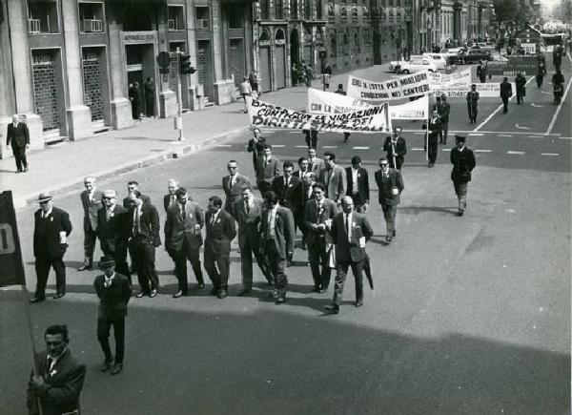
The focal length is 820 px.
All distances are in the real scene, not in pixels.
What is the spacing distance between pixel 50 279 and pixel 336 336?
17.4ft

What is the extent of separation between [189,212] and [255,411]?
449 centimetres

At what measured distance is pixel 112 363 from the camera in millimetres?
9195

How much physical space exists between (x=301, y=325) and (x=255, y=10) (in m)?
37.3

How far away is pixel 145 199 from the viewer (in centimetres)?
1194

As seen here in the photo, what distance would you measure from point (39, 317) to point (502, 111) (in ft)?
93.9

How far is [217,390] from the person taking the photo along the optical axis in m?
8.39

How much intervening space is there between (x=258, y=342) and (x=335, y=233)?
208cm

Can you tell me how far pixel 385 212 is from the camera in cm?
1459

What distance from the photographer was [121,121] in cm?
3209

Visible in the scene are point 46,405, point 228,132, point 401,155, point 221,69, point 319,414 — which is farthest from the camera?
point 221,69

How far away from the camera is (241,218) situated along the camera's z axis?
12.0 metres

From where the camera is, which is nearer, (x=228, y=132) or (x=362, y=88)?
(x=362, y=88)

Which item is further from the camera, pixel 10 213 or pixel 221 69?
pixel 221 69

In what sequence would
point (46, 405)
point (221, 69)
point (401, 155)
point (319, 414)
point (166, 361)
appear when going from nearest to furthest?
point (46, 405)
point (319, 414)
point (166, 361)
point (401, 155)
point (221, 69)

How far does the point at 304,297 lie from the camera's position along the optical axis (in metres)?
11.6

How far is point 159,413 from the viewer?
7.93m

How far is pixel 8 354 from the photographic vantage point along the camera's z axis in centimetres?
957

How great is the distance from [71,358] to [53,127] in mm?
23501

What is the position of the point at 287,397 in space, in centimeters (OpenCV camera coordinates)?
(1, 189, 820)

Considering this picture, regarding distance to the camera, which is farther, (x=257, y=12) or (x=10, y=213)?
(x=257, y=12)

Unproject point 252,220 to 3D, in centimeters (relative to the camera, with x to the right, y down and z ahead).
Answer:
(-49, 19, 1191)

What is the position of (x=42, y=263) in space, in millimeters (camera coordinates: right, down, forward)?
(-3446, 796, 11656)
